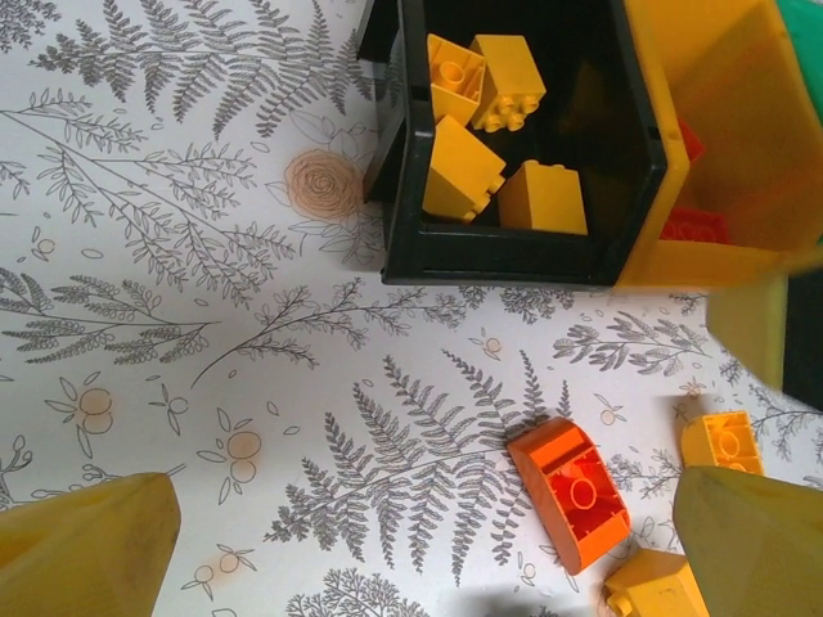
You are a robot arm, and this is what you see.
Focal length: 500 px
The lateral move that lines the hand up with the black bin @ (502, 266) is 37 mm right.
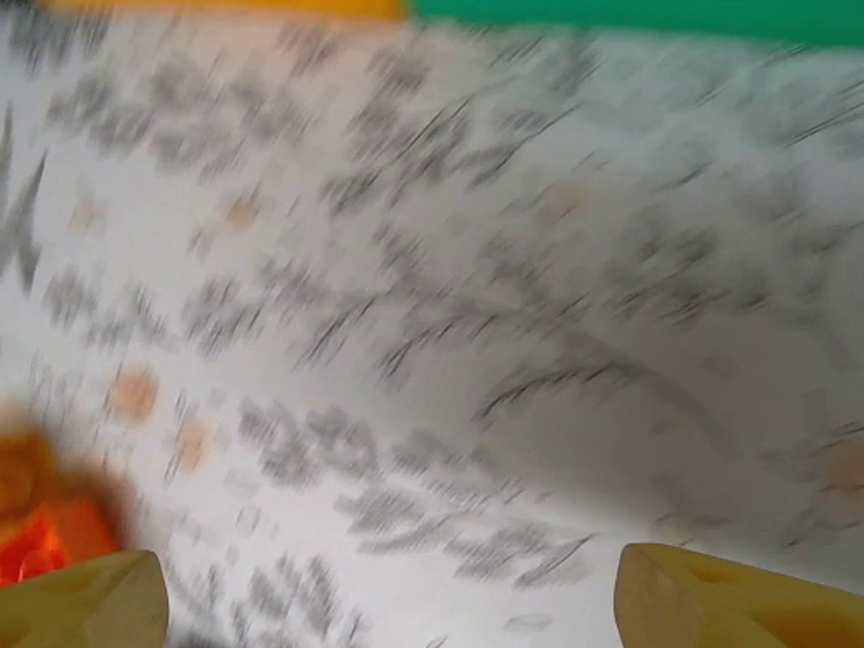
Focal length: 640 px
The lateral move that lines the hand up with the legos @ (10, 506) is 115 mm left.
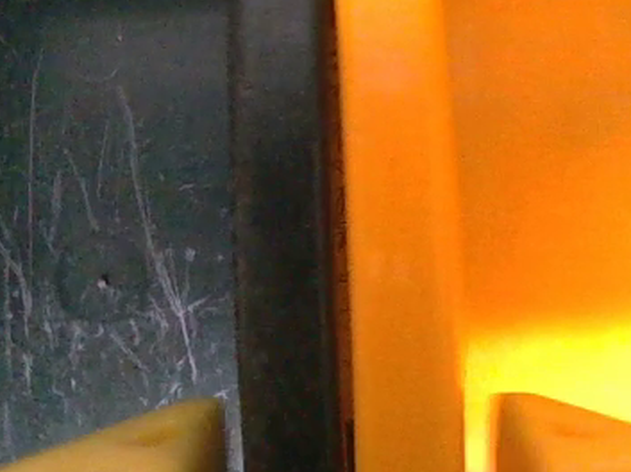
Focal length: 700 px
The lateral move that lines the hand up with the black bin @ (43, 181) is 67 mm left.
